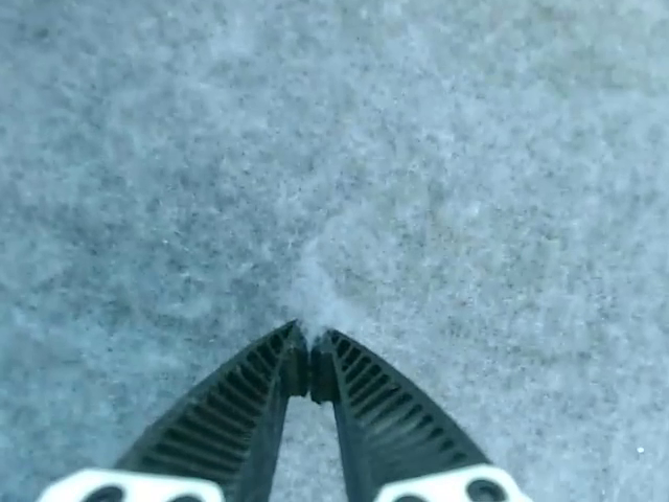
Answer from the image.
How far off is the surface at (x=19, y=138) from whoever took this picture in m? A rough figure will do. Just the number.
0.13
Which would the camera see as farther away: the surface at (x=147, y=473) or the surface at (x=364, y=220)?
surface at (x=364, y=220)
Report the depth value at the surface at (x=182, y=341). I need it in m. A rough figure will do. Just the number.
0.13
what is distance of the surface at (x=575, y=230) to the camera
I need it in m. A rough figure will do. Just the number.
0.15
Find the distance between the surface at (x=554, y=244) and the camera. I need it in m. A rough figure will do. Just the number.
0.15
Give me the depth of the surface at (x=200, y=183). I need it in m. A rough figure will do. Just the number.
0.14
